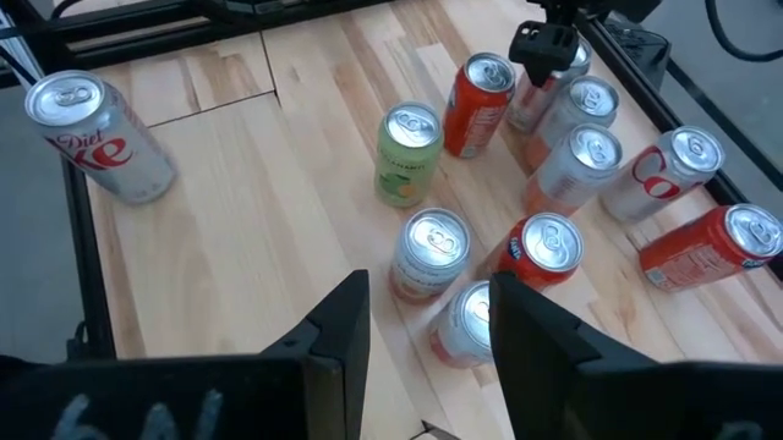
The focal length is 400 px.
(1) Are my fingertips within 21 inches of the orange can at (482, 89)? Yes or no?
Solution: yes
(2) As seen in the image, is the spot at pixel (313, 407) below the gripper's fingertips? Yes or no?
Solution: Yes.
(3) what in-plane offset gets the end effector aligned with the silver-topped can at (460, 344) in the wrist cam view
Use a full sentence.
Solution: The end effector points straight at the silver-topped can at (460, 344) after shifting 1.6 inches to the right and 5.9 inches down.
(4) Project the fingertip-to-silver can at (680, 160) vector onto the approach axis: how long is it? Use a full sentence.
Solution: Along the gripper's pointing direction, the silver can at (680, 160) lies ahead of the fingertips by 11.4 inches.
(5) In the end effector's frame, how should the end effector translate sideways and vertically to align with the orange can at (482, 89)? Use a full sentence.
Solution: The in-plane displacement from the gripper axis to the orange can at (482, 89) amounts to 3.0 inches to the right and 1.6 inches up.
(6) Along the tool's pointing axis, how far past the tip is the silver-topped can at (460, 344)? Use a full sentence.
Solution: The approach depth from the fingertips to the silver-topped can at (460, 344) is about 6.7 inches.
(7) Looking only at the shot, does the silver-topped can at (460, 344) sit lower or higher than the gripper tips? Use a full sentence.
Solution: The silver-topped can at (460, 344) is lower in the shot.
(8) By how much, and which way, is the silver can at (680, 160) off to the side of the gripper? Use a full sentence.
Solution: The TCP must translate sideways to align with the silver can at (680, 160), by 10.7 inches to the right.
